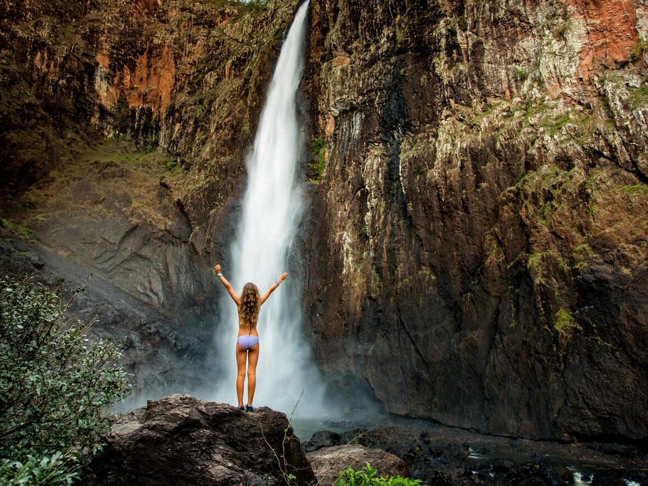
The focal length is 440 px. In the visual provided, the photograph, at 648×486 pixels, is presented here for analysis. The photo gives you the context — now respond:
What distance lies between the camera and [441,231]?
16226 mm

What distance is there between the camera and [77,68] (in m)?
32.0

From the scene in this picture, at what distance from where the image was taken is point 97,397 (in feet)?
18.6

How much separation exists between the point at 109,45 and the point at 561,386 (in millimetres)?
37071

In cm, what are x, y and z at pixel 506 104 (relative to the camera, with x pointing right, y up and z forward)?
(675, 511, 1571)

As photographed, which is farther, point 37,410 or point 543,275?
point 543,275

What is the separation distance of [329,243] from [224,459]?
1522cm

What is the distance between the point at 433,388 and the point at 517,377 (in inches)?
126

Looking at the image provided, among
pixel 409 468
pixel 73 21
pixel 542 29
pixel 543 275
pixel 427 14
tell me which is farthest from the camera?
pixel 73 21

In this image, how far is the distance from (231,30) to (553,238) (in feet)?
97.6

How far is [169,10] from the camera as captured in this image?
3583cm

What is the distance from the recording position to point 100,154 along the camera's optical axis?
3063cm

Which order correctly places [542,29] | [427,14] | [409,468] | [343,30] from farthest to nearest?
[343,30], [427,14], [542,29], [409,468]

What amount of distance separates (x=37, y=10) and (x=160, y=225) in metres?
19.6

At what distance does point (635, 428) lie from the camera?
11.1 metres

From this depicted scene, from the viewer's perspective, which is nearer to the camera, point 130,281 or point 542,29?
point 542,29

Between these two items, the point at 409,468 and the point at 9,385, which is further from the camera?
the point at 409,468

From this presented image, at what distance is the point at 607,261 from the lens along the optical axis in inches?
474

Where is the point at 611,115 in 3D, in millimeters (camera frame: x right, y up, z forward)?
(9036, 4015, 13262)

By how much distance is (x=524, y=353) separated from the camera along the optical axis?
13132mm

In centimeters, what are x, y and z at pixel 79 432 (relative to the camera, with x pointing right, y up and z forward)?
(-268, -208, 500)

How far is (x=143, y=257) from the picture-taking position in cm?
2658

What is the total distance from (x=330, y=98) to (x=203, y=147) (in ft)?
34.7
